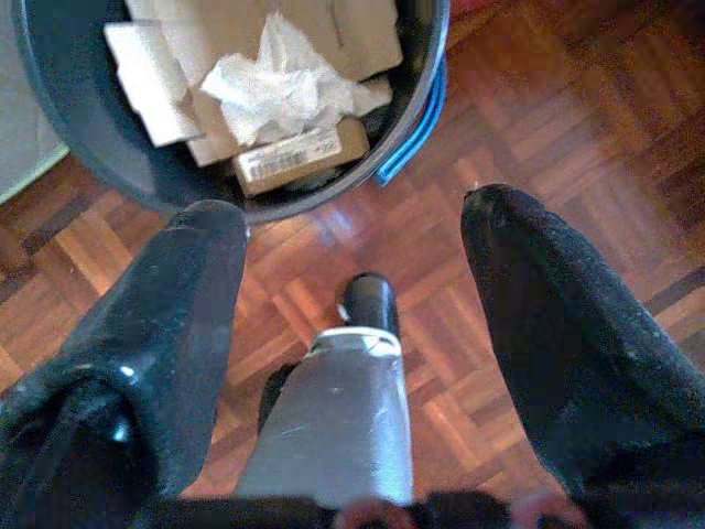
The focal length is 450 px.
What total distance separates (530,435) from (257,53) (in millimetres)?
455

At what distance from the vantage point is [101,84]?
38.9 cm

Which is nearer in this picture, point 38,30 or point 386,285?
point 38,30

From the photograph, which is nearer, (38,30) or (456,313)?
(38,30)

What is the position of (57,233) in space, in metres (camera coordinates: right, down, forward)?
(-0.429, -0.037, 0.647)

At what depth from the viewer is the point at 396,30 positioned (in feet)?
1.338

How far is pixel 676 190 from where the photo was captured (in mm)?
590

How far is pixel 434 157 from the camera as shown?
59.4 centimetres

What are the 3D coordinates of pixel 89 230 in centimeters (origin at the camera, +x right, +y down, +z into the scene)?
(-38.0, -4.0, 64.3)

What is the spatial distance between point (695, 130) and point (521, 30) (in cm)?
26.3

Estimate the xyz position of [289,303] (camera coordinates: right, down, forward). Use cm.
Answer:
(-9.0, 6.5, 64.0)

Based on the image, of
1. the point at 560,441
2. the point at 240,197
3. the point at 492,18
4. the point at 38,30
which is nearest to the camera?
the point at 560,441

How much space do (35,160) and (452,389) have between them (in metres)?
0.656

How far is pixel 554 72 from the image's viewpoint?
57.7cm

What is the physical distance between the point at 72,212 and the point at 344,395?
59.8cm

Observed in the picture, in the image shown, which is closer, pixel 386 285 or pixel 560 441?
pixel 560 441

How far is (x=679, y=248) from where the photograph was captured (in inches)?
23.71

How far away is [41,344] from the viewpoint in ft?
2.221

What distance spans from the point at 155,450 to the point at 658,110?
2.316ft

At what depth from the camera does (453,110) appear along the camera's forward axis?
588 millimetres

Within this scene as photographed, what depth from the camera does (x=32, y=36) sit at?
0.324m

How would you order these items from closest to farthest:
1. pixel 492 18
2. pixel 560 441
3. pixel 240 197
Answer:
pixel 560 441
pixel 240 197
pixel 492 18

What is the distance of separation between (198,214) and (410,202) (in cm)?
53.5
